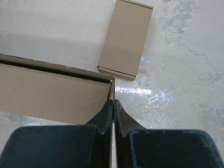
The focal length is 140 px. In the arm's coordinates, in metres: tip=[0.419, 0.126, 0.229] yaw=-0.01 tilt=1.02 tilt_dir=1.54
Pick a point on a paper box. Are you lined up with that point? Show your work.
Paper box: at (53, 92)
Spot straight below the gripper: (111, 104)
Offset right in the image ~ -0.075 m
Offset up in the image ~ 0.012 m
Image right, in the arm's axes = (cos(yaw), sin(yaw)) = (cos(-0.01), sin(-0.01)) = (1.000, -0.010)
Image up, in the arm's axes = (-sin(yaw), cos(yaw)) = (0.010, 1.000)
Move = offset right * image right + offset up * image up = -0.075 * (1.000, -0.010) + 0.012 * (0.010, 1.000) = (-0.075, 0.013) m
Goal = tip + move = (0.419, 0.126) + (-0.075, 0.013) = (0.344, 0.139) m
Length of the move = sqrt((-0.075)**2 + 0.013**2) = 0.076 m
Lined up (within 0.02 m)? 0.076 >= 0.02, so no
